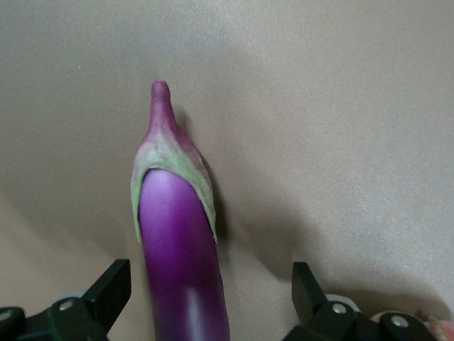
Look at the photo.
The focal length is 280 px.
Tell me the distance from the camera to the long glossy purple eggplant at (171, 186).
About 11.2cm.

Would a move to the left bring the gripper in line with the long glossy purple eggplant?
Yes.

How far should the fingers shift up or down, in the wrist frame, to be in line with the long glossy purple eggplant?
Up 6.1cm.

